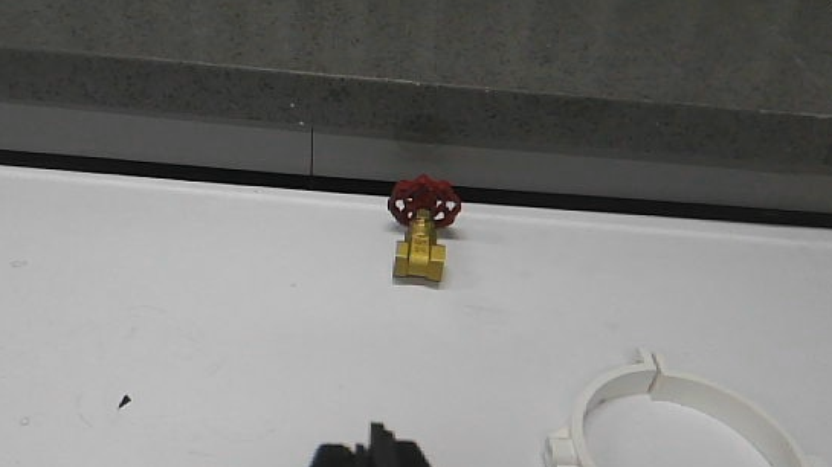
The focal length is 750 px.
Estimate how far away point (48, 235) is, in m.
0.529
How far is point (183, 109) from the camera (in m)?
0.550
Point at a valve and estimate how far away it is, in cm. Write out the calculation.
Location: (422, 202)
Edges: (405, 274), (431, 179)
Apparent span = sqrt((431 - 405)**2 + (274 - 179)**2) = 98 px
Actual span ~ 7.1 cm
Distance from the camera = focal length * actual span / apparent span = 750 * 7.1 / 98 = 54.3 cm
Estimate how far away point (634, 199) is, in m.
0.587
